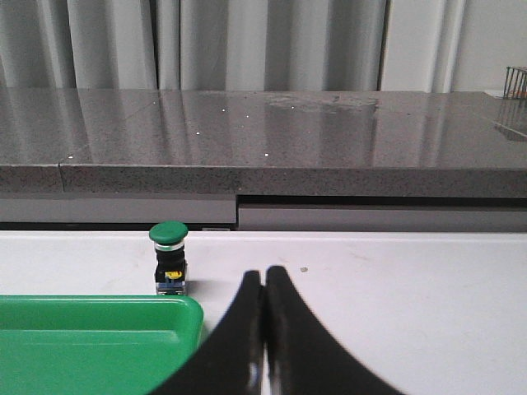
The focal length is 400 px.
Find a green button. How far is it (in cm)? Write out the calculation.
Pixel: (169, 232)
Edges: (149, 232), (187, 232)
Size in pixels = 187 − 149 = 38 px
Physical size ≈ 3.7 cm
Depth = focal length × physical size ÷ size in pixels = 400 × 3.7 ÷ 38 = 38.9 cm
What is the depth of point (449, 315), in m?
0.410
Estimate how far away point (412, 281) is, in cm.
46.2
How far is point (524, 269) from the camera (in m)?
0.488
